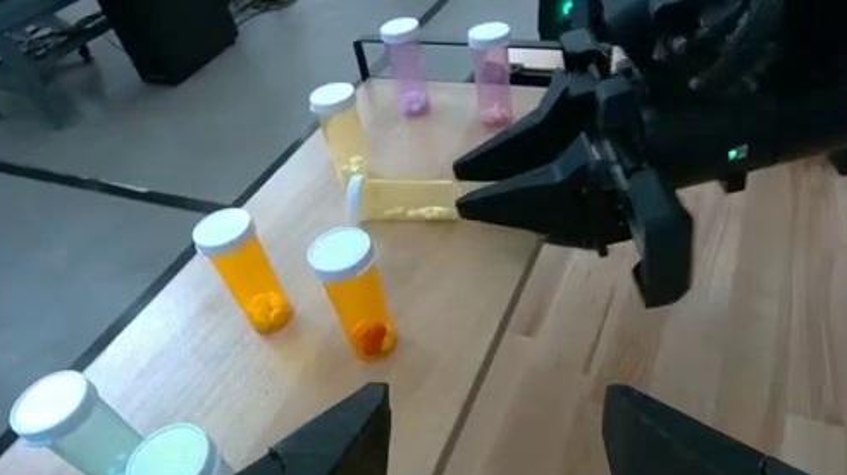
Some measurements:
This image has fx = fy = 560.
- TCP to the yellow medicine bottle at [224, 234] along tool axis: 14.2 cm
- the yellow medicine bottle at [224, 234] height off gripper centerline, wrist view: up: 0.5 cm
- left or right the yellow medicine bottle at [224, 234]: left
